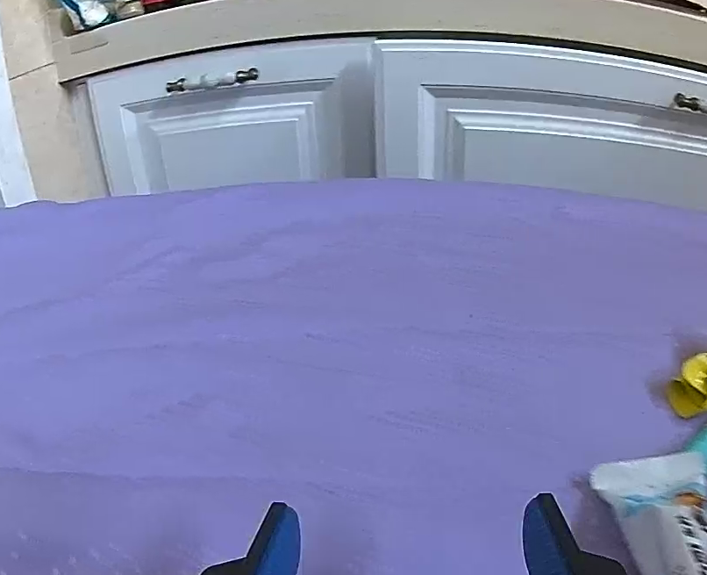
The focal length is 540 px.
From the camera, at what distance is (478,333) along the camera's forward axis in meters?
0.258

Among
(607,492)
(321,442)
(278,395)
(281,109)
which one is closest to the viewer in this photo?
(607,492)

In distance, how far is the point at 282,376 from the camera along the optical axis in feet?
0.787

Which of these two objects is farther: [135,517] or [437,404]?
[437,404]

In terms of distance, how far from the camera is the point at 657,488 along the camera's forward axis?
14.9cm

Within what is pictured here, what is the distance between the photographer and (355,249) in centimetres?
33.5

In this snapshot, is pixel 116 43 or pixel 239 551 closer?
pixel 239 551

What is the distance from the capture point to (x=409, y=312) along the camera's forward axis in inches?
10.81

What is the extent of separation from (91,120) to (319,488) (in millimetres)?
660

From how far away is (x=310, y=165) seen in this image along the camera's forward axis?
2.158 ft

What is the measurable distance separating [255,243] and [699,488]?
0.290 metres

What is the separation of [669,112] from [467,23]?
0.246 m

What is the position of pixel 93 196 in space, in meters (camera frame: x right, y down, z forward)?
(-0.376, -0.144, 0.710)

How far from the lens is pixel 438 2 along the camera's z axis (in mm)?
528

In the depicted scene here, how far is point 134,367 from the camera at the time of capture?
25.3cm

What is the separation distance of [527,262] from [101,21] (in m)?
0.599

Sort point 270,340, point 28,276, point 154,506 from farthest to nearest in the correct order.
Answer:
point 28,276 → point 270,340 → point 154,506

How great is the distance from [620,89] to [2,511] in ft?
2.072

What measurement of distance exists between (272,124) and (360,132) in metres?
0.108

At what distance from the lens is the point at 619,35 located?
508mm

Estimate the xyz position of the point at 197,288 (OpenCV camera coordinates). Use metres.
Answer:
(-0.092, -0.002, 0.311)

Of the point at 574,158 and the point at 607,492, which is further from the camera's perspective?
the point at 574,158

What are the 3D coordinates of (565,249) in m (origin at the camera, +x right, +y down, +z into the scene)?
(0.134, -0.027, 0.326)
